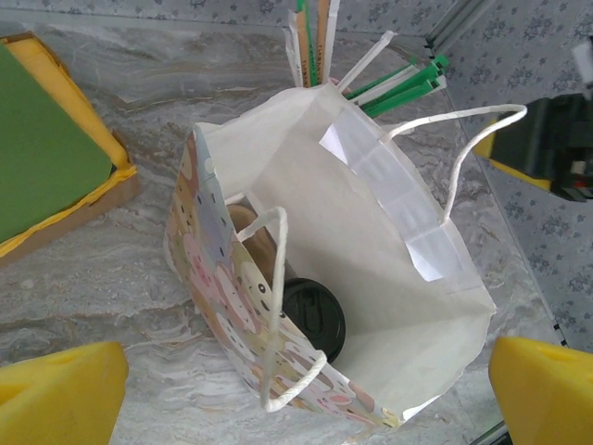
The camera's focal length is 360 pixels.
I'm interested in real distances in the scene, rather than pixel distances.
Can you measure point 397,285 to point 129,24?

Roughly 52.0 cm in a straight line.

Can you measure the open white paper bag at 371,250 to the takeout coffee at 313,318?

Roughly 8.3 cm in a straight line.

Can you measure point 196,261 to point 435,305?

Roughly 19.3 cm in a straight line.

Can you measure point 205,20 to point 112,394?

Roughly 62.6 cm in a straight line.

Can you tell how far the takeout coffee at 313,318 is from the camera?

Maybe 34.2 cm.

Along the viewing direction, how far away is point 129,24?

Depth: 52.2 cm.

